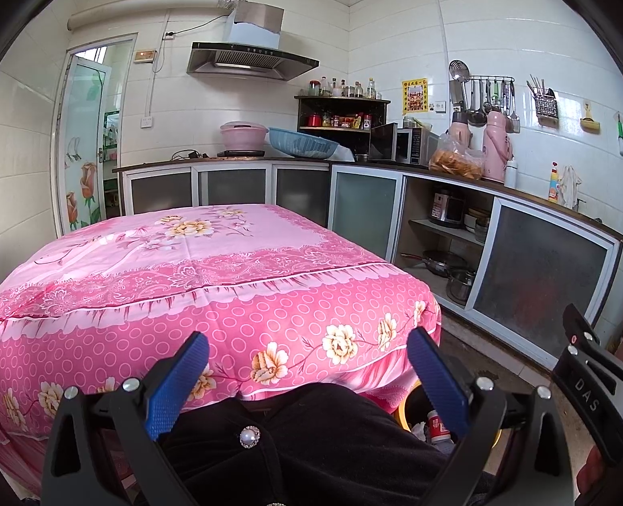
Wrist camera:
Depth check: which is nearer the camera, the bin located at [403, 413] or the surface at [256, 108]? the bin located at [403, 413]
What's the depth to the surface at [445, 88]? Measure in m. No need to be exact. 1.3 m
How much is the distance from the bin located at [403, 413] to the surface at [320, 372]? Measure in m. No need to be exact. 0.3 m
